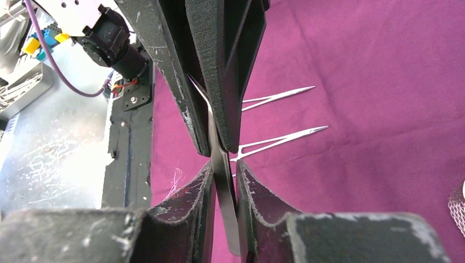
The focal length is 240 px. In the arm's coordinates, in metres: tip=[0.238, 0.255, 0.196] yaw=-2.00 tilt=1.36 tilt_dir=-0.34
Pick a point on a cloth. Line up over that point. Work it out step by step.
Cloth: at (375, 49)
Going straight down, the gripper lands at: (226, 165)
Gap right in the image ~ 0.159 m
Gap up in the image ~ 0.212 m
Image right, in the arm's axes = (cos(yaw), sin(yaw)) = (cos(-2.00), sin(-2.00)) = (-0.416, -0.909)
Image up, in the arm's axes = (-sin(yaw), cos(yaw)) = (0.909, -0.416)
Move = gap right * image right + gap up * image up = 0.159 * (-0.416, -0.909) + 0.212 * (0.909, -0.416) = (0.127, -0.233) m
New position = tip + move = (0.238, 0.255) + (0.127, -0.233) = (0.365, 0.022) m
Length of the move = sqrt(0.127**2 + (-0.233)**2) = 0.265 m
Lined up already (within 0.02 m)? 0.265 >= 0.02, so no
